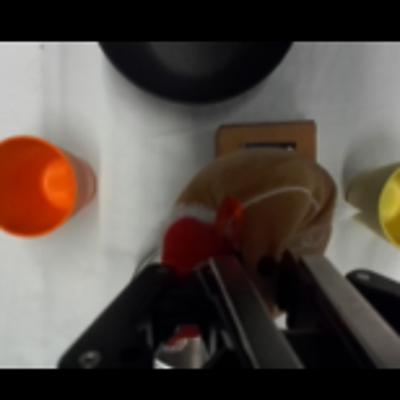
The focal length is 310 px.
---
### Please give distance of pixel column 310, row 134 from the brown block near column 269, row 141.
38 millimetres.

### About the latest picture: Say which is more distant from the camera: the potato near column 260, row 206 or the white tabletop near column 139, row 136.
The white tabletop.

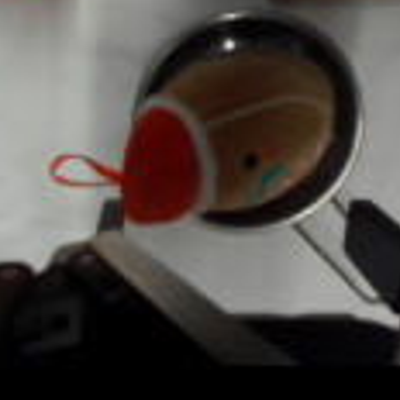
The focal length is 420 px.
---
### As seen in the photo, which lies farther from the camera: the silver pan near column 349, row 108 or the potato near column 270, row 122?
The silver pan.

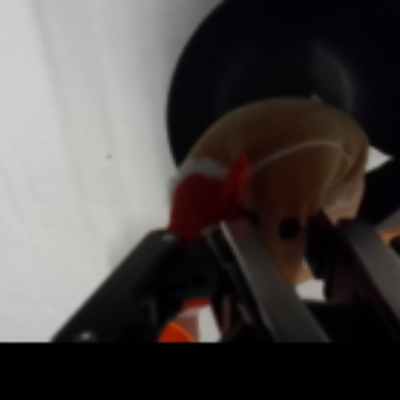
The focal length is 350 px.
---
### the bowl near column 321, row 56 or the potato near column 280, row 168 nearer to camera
The potato.

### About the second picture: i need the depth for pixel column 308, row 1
266 millimetres.

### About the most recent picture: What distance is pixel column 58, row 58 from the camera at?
266 millimetres.

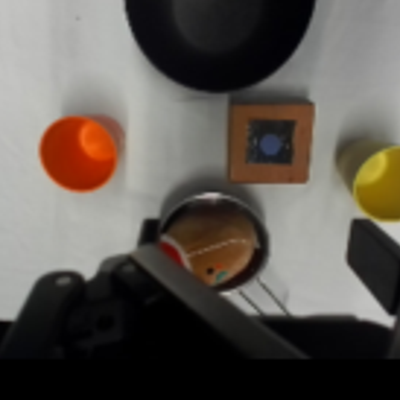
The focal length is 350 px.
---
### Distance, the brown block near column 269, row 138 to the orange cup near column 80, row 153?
223 millimetres.

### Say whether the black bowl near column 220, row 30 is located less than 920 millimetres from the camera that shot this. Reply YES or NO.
YES.

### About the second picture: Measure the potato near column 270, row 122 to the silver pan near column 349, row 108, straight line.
67 millimetres.

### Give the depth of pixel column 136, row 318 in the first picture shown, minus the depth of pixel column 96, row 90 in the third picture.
-185 millimetres.

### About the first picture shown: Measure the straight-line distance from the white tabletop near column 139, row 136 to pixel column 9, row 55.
150 millimetres.

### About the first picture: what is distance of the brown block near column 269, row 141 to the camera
286 millimetres.

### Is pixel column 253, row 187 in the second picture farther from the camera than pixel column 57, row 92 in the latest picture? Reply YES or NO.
NO.

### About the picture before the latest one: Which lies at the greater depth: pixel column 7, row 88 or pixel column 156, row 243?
Pixel column 7, row 88.

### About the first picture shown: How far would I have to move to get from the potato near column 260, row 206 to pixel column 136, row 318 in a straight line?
70 millimetres.

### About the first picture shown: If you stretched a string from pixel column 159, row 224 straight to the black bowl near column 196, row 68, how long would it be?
160 millimetres.

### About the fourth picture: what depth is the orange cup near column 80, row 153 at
418 millimetres.

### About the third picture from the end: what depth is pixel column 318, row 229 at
327 millimetres.

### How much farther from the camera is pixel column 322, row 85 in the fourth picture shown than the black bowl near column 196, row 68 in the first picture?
86 millimetres.

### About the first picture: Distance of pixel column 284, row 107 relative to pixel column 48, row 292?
314 millimetres.

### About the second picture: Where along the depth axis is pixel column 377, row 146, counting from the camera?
305 millimetres.

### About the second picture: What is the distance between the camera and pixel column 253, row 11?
222 millimetres.

